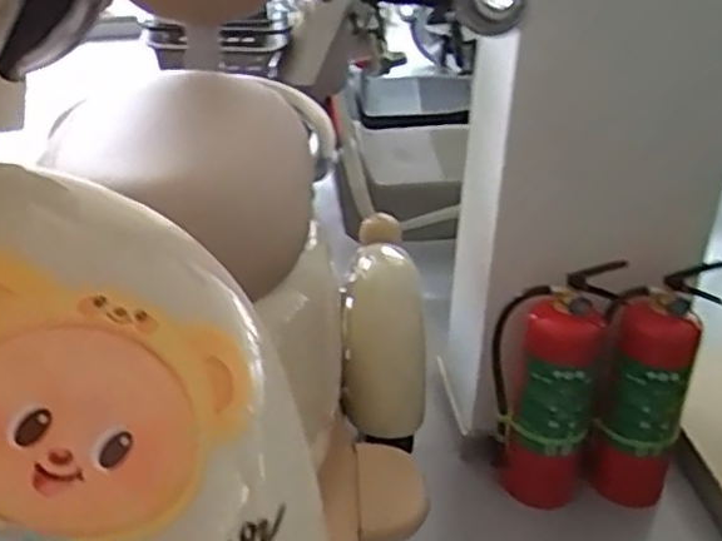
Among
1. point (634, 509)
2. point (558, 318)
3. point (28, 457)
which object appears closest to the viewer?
point (28, 457)

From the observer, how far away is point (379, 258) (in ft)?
4.12

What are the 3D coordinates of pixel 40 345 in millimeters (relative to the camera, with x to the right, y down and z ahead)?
(-115, 27, 280)

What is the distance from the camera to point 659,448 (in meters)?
1.25

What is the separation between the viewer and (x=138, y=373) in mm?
294

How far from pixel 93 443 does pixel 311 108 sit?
3.027 ft

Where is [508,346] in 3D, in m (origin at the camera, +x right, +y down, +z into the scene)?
(0.235, 0.121, 1.223)

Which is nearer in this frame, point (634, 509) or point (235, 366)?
point (235, 366)

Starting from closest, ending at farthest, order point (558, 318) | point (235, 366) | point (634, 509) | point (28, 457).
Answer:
point (28, 457) → point (235, 366) → point (558, 318) → point (634, 509)

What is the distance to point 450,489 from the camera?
138.3cm

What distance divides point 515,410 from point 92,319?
102.1cm

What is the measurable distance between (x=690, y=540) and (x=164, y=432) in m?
1.20

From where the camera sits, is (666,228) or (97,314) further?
(666,228)

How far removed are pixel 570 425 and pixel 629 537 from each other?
24.8cm

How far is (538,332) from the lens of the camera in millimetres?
1171

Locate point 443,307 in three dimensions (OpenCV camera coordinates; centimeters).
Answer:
(20.0, 9.0, 187.1)

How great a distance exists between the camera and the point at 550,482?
4.318 feet

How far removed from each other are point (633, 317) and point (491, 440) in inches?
12.98

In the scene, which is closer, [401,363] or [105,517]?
[105,517]

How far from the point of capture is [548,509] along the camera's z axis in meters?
1.32

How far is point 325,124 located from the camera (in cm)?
113.8

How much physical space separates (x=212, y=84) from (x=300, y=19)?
2.174 feet

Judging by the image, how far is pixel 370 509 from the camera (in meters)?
1.01
